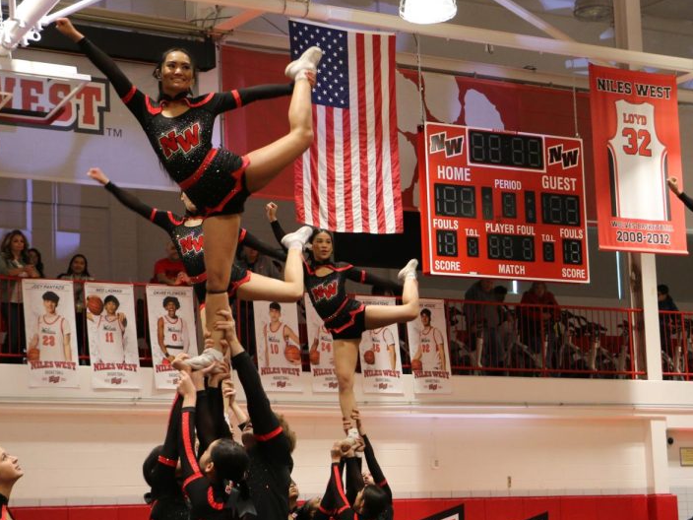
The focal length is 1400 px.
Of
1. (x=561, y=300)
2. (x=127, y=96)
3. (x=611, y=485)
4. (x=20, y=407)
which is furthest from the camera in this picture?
(x=561, y=300)

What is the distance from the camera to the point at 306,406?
18.6 m

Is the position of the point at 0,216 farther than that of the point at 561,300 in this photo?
No

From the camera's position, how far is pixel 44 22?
1289 centimetres

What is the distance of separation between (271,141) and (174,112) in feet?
37.1

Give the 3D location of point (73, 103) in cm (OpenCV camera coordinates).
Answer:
(-344, -197, 1791)

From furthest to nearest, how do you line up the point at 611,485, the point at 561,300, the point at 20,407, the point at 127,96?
the point at 561,300, the point at 611,485, the point at 20,407, the point at 127,96

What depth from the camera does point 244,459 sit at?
604 centimetres

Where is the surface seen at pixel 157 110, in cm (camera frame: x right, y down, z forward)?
(-104, -82, 775)

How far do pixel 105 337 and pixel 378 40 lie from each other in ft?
16.9

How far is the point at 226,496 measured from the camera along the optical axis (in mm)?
6135

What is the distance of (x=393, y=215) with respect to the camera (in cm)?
1820

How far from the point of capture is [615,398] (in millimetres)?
21125

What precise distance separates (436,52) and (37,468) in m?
11.1

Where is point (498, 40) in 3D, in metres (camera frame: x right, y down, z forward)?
(2.12, -3.05, 19.48)

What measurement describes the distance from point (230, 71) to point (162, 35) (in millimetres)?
1023

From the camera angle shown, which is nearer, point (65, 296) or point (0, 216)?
point (65, 296)

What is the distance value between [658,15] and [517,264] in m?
10.5

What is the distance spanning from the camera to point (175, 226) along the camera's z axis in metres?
10.2

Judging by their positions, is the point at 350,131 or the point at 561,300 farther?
the point at 561,300

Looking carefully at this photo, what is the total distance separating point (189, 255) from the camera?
984cm

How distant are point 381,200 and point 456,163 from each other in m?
1.33

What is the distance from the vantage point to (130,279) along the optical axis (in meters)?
22.6
